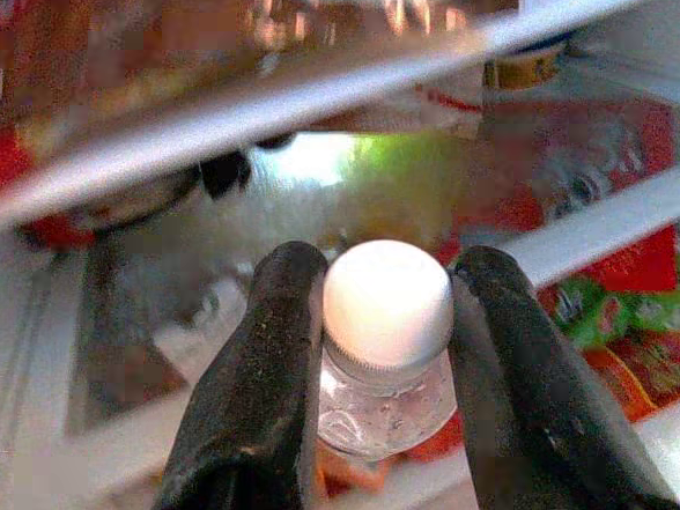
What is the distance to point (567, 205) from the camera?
264 mm

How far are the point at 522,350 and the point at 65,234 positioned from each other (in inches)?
9.67

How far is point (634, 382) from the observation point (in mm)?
283

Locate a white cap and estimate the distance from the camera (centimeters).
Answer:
[387,311], 9.1 centimeters

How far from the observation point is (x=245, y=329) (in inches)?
2.82

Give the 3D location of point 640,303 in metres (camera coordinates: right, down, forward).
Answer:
(0.173, 0.028, 0.266)

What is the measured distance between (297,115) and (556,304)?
0.718ft

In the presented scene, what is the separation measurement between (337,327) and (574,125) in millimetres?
274

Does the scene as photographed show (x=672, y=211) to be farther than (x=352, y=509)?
No

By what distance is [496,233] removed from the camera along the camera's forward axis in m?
0.259

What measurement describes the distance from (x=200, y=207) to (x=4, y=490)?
0.555 feet

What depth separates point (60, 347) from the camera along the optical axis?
0.668 feet

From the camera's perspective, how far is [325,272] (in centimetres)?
9.7

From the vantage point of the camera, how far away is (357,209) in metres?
0.279

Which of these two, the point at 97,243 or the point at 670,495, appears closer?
the point at 670,495

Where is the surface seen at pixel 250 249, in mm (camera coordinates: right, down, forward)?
(-49, -3, 261)

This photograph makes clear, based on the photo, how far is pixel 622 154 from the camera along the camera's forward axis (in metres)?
0.277

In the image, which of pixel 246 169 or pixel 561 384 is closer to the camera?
pixel 561 384
